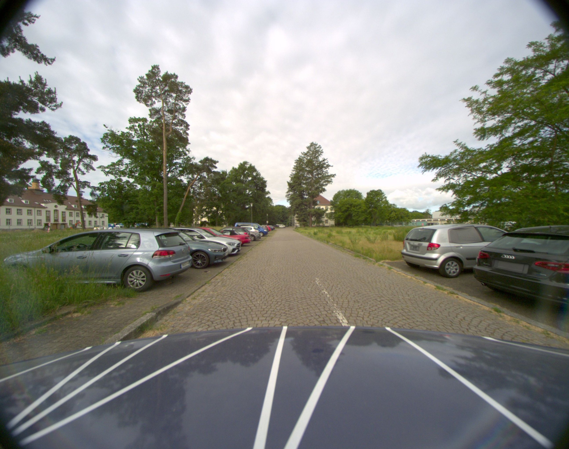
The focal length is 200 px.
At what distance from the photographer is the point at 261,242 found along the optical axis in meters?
19.7

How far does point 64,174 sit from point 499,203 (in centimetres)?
6841

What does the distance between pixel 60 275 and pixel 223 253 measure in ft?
14.0

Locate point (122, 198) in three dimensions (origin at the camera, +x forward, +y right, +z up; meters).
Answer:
(64.14, -52.25, 9.01)

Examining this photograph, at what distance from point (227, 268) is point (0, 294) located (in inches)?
211

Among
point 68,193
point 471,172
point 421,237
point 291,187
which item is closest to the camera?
point 421,237

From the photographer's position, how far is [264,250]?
42.8 ft

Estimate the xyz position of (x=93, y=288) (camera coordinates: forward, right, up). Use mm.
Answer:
(3966, -3814, -1218)

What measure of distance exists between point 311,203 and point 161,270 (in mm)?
65870

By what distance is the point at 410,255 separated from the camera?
6.25m

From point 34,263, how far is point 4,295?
708mm

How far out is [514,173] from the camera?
8.51 m

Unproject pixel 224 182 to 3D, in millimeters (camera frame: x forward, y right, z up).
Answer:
(64041, -19526, 14008)

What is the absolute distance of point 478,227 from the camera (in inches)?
299

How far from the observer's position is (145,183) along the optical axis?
44469 mm

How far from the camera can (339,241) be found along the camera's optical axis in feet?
54.5

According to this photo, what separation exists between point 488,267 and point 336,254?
24.8 ft

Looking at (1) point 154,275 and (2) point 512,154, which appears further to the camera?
(2) point 512,154

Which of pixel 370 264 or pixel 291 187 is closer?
pixel 370 264

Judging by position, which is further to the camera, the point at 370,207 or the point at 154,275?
the point at 370,207

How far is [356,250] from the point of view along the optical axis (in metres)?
11.3

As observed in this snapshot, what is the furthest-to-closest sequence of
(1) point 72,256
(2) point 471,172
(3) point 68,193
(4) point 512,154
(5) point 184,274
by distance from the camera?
(3) point 68,193 > (2) point 471,172 > (4) point 512,154 > (5) point 184,274 > (1) point 72,256

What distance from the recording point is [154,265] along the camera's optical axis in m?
4.62
